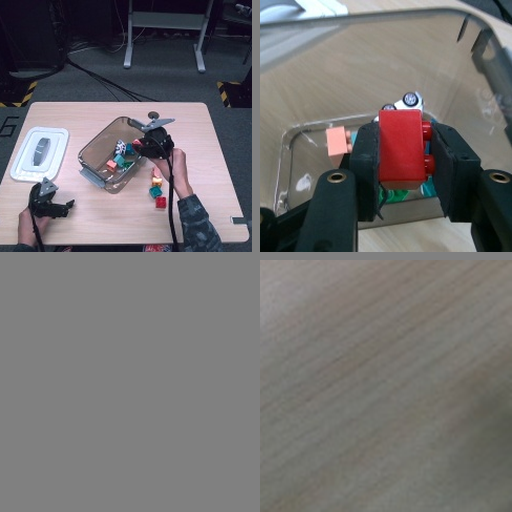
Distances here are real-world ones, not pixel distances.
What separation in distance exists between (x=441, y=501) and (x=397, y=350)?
31 millimetres

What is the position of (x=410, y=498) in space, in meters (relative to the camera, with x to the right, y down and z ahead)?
(0.004, 0.021, 0.103)

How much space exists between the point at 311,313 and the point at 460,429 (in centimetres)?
3.8

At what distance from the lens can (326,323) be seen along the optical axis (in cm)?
11.1

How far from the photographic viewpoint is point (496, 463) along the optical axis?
0.358 ft

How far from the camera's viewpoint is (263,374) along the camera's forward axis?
0.343 ft

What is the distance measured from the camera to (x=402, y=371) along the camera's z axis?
0.365 feet

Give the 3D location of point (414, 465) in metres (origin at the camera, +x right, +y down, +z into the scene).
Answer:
(0.005, 0.015, 0.105)

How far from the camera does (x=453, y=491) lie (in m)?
0.10

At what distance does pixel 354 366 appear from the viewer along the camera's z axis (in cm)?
10.9

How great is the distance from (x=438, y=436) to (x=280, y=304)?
0.04m

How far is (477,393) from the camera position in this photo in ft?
0.37

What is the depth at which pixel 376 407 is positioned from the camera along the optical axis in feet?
0.35

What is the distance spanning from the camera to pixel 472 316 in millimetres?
119

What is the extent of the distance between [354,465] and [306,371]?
21 mm

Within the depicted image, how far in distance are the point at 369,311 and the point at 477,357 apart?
2.4cm

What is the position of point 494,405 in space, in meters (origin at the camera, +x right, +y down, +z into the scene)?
(0.020, 0.003, 0.113)

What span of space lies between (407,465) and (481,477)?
0.55 inches
